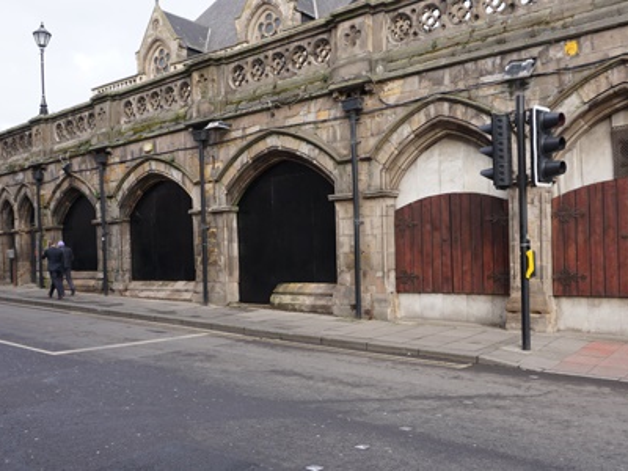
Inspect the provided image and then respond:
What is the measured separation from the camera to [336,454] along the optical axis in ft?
14.5

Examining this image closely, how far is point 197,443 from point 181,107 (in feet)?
38.1

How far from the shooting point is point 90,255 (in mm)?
18120

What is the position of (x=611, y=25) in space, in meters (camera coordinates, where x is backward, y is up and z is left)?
(-8.60, 2.94, -4.16)

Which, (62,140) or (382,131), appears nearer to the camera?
(382,131)

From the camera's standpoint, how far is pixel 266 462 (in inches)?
166

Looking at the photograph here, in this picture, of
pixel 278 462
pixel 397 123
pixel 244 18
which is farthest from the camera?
pixel 244 18

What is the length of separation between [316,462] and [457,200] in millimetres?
7091

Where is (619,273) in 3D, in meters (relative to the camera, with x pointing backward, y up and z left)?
(-9.03, -0.57, -4.49)

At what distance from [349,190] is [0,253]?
52.3 feet

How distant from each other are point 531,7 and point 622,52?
1654 mm

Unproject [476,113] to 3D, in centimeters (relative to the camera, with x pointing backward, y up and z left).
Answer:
(-979, 196, -261)

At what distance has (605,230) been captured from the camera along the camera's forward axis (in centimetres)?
913

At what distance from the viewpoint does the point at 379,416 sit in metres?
5.37

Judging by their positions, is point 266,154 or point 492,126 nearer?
point 492,126

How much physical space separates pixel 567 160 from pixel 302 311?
5766 millimetres

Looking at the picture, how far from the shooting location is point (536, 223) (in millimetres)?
9445

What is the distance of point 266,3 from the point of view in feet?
121

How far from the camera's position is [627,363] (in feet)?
24.4

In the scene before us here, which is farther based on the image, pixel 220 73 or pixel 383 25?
pixel 220 73

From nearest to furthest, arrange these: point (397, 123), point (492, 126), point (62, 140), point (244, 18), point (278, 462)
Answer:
point (278, 462), point (492, 126), point (397, 123), point (62, 140), point (244, 18)

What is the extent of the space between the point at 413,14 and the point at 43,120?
13.5 metres

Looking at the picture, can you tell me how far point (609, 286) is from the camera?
910cm
